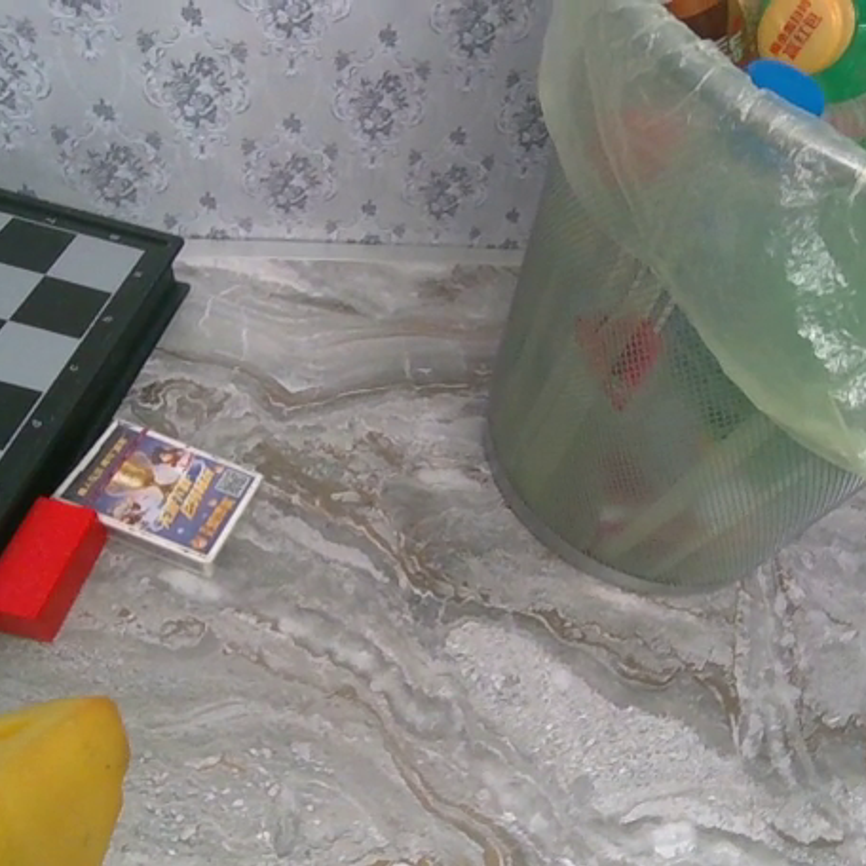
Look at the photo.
The small red block — real length? (Unit: cm) Leave out the unit.
6.4
Roughly how far is the small red block at (25, 599) from the bin at (678, 416) in the actual scene? (Unit: cm) Leave out the unit.
30.1
How wide is the small red block, so I know how far to open the claw? (Unit: cm) Leave out the unit.
3.6
